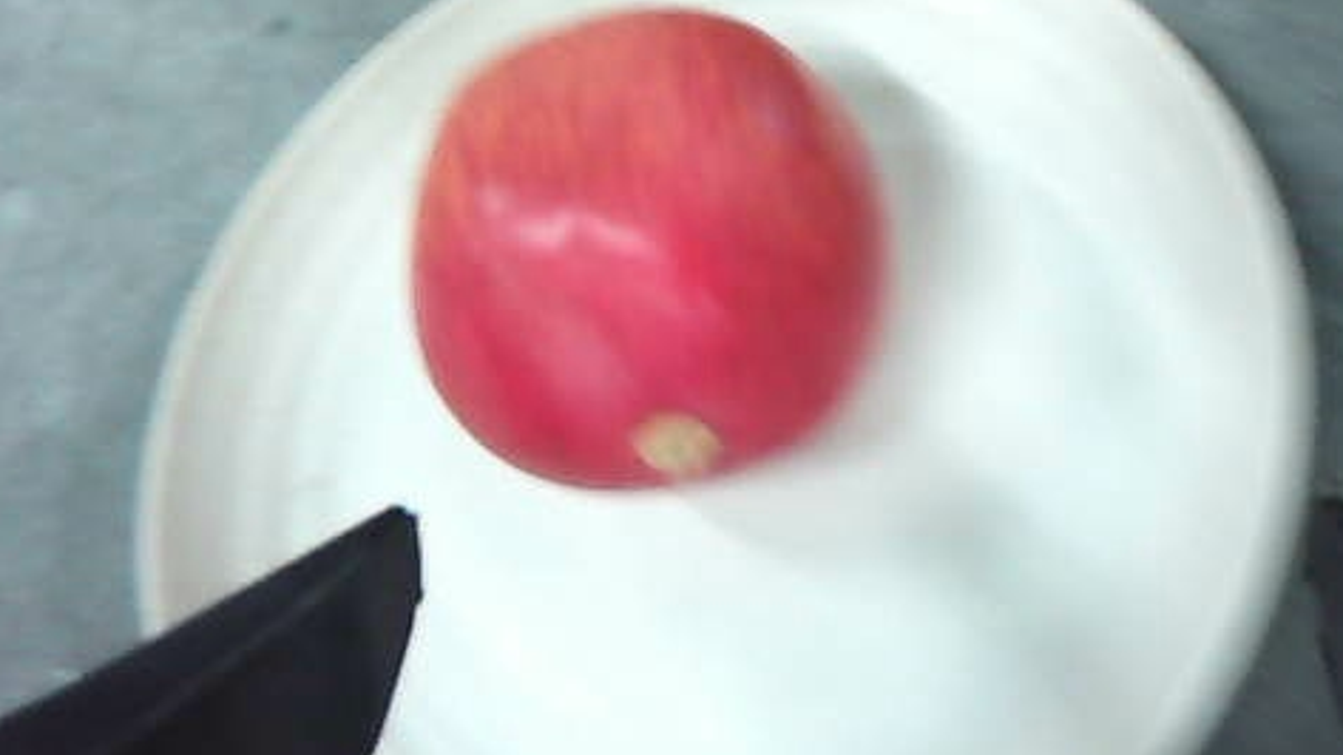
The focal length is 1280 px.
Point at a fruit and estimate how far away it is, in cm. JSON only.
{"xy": [651, 248], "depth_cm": 17.9}
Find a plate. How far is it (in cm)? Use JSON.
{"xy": [878, 674], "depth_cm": 21.1}
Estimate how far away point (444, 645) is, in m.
0.229
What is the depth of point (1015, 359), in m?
0.228
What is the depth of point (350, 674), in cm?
10.2
